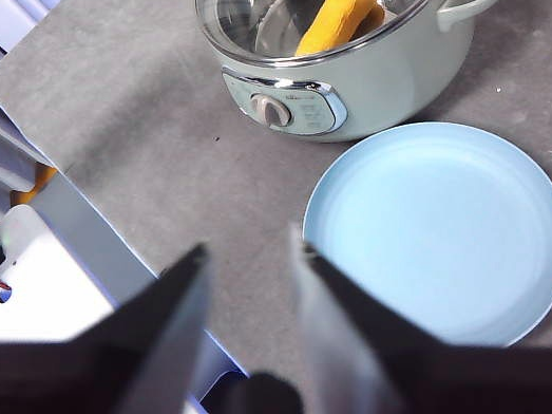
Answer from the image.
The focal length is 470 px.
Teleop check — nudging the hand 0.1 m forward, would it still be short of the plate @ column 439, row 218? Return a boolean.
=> true
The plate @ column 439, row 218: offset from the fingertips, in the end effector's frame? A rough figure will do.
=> right: 6 in; down: 5 in; forward: 9 in
